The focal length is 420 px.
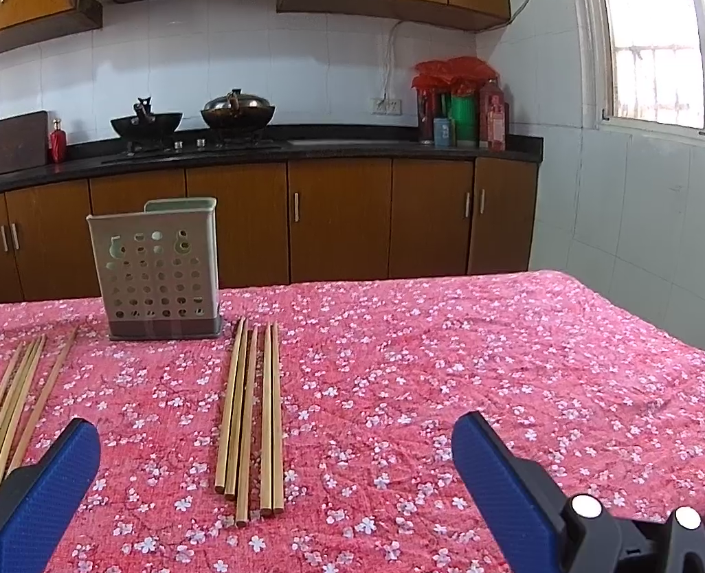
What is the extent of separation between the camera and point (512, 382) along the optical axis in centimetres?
38.8

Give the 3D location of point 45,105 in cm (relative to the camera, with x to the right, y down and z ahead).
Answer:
(-152.8, -96.8, 161.0)

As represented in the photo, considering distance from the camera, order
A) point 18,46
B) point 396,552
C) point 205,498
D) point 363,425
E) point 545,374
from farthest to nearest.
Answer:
1. point 18,46
2. point 545,374
3. point 363,425
4. point 205,498
5. point 396,552

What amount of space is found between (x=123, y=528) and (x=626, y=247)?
5.647 ft

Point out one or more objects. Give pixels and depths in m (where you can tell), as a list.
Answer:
- perforated beige utensil holder (158, 274): 0.406 m
- tiled wall (690, 262)

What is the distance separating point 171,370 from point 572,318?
517 mm

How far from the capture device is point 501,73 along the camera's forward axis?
200.1 cm

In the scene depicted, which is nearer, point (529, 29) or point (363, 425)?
point (363, 425)

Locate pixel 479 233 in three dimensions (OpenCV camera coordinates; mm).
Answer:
(584, -238, 1872)

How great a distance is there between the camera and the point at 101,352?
1.283ft

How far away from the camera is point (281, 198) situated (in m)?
1.584

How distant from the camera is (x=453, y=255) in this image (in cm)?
187.8

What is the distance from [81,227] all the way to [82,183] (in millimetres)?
179

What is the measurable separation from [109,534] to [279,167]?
4.857 ft

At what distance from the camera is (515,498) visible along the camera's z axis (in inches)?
3.07

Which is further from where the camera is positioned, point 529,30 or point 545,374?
point 529,30

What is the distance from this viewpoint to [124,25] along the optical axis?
160.6 cm

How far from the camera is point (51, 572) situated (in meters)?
0.155
